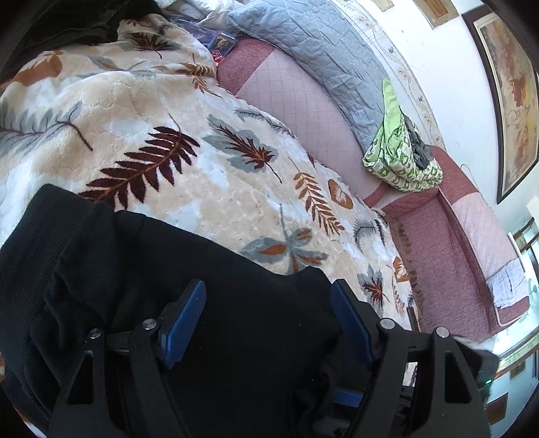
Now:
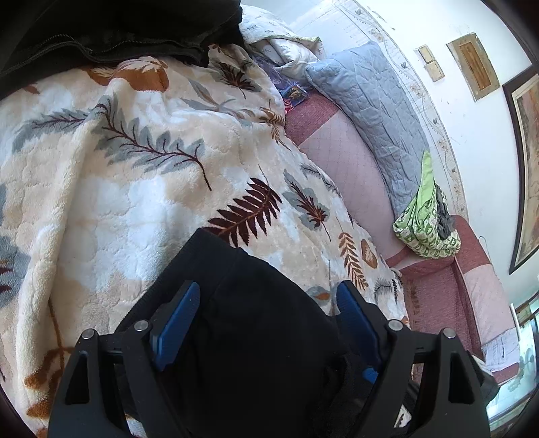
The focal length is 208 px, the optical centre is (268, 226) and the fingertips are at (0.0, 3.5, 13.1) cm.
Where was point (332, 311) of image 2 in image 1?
[293, 267]
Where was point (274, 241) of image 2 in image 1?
[187, 191]
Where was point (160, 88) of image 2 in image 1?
[51, 74]
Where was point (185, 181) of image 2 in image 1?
[54, 148]
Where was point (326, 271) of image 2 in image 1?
[277, 217]
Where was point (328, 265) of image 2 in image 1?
[279, 210]
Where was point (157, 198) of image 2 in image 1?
[25, 176]
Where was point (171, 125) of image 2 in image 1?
[55, 102]
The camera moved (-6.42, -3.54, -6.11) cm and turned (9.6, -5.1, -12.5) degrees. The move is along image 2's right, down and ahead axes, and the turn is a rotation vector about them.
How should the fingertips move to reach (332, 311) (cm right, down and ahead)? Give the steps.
Same point in image 1: (293, 267)
Lens distortion: too large to triangulate
Depth by eye: about 29.4 cm
Right of the camera: about 10.0 cm
Down from the camera: about 13.3 cm
From the fingertips = (right, down, depth) - fingertips = (10.0, 13.3, 29.4) - (0.0, 3.5, 13.1) = (10.0, 9.8, 16.3) cm
Is that point where the fingertips would close? no
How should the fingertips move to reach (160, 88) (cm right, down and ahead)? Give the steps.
Same point in image 1: (51, 74)
Lens distortion: too large to triangulate
Depth by eye: about 19.1 cm
Right of the camera: about -13.5 cm
Down from the camera: about -17.3 cm
From the fingertips = (right, down, depth) - fingertips = (-13.5, -17.3, 19.1) - (0.0, 3.5, 13.1) = (-13.5, -20.8, 6.0) cm
Is that point where the fingertips would close? no
